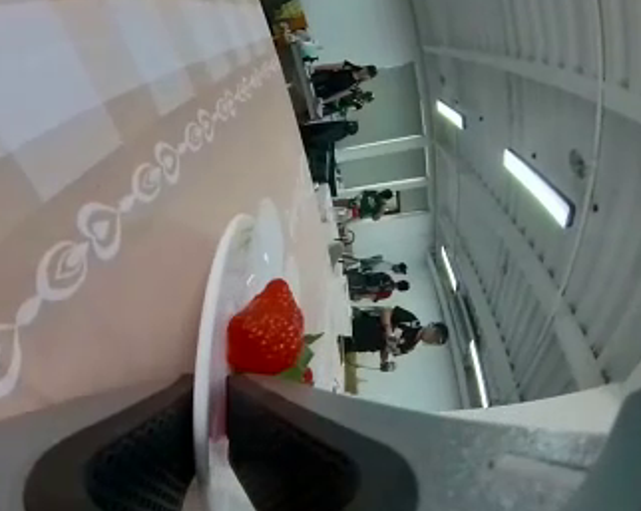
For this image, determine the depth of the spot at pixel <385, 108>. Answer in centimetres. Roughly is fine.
Roughly 488cm from the viewpoint.
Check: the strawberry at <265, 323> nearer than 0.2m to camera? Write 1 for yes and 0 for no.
1
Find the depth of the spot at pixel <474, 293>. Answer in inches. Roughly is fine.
Depth: 186in.
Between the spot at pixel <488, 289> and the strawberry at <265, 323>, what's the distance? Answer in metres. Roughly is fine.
Estimated: 5.01m.
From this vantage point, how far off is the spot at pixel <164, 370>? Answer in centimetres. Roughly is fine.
I'd say 10cm.
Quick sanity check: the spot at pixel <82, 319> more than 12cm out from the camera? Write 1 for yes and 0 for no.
0
